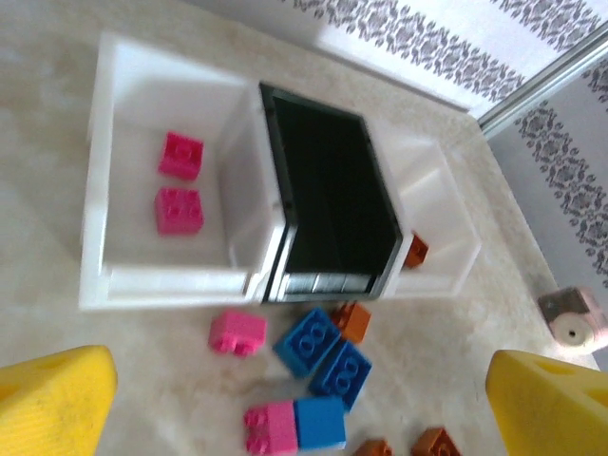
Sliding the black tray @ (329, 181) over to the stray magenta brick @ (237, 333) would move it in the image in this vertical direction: down.
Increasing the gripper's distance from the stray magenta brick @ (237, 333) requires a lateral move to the right.
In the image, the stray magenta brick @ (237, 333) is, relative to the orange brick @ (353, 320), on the left.
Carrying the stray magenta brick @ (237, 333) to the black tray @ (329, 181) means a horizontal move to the right in the frame.
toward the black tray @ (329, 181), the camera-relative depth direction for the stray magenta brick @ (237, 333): farther
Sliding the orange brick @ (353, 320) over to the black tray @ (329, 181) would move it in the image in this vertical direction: up.
